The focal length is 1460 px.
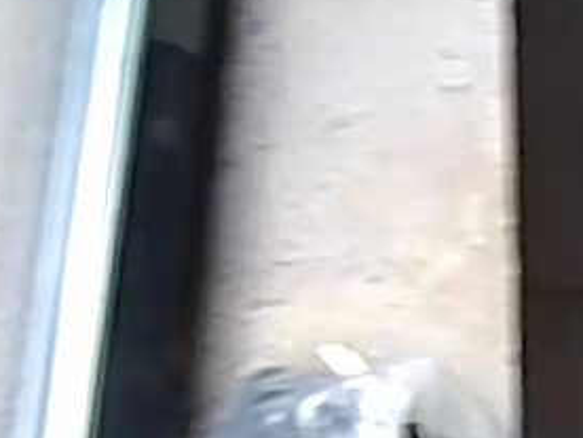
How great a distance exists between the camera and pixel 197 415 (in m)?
0.853

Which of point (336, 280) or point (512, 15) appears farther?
point (512, 15)

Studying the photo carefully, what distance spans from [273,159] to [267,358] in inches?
5.57

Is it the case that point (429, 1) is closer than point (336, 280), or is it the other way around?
point (336, 280)

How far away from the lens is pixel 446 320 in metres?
0.902

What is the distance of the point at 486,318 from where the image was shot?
900 mm

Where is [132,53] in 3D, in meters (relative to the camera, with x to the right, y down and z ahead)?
(-0.100, -0.104, 0.926)

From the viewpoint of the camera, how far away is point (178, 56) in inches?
37.44

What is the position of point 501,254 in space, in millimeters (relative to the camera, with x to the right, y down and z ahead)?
(133, 23, 918)

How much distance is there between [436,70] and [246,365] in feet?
0.809

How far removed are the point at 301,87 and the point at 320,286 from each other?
14.7 centimetres

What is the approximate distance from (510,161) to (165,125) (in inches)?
8.82

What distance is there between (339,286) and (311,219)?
1.93 inches

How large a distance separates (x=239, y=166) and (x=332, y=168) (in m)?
0.060

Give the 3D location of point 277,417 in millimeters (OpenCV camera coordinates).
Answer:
(-7, 100, 735)

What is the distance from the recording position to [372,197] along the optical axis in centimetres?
93.6

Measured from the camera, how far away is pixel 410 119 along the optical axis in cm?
96.9

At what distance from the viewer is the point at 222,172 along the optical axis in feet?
3.107

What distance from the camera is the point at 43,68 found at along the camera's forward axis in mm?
956

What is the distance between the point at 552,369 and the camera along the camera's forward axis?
1.599m
